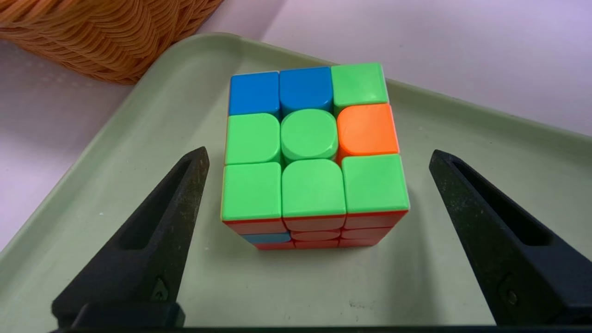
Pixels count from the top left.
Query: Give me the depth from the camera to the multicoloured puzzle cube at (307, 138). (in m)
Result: 0.10 m
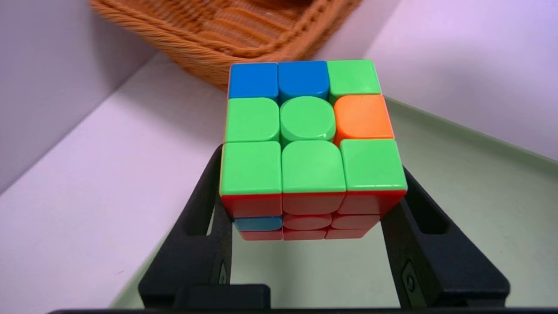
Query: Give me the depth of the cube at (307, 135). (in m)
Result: 0.10 m
